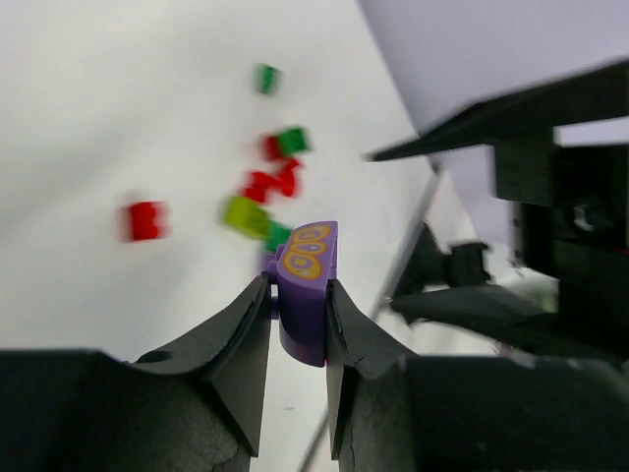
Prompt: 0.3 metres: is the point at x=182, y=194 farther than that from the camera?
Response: Yes

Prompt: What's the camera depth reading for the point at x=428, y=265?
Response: 0.669 metres

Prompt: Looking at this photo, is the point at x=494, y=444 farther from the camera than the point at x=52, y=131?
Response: No

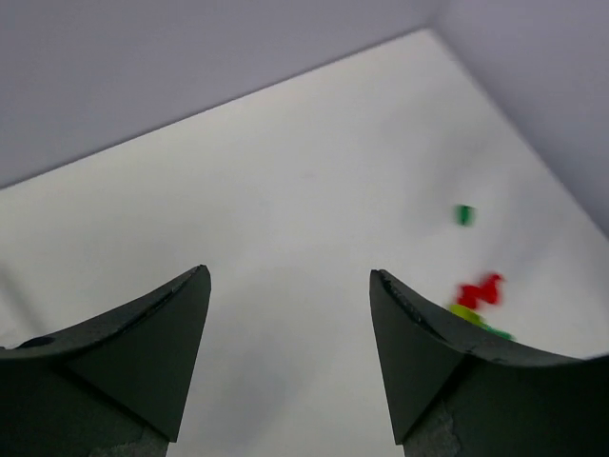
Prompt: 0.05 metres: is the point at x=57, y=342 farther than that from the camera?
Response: Yes

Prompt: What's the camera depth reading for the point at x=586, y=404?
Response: 0.041 metres

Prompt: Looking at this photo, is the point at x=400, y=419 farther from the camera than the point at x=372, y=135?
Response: No

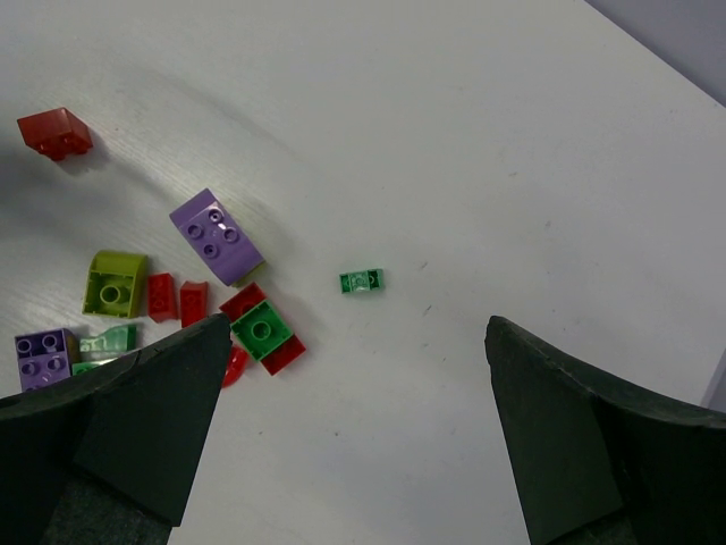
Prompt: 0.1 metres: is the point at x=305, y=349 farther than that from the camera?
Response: Yes

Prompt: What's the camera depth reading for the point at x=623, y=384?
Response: 0.089 metres

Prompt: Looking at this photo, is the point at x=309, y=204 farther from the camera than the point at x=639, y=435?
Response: Yes

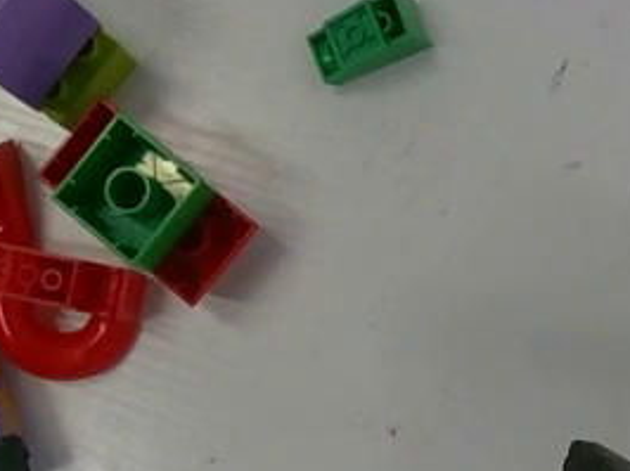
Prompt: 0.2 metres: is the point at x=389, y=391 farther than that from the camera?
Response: Yes

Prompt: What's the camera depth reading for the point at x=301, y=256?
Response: 0.298 metres

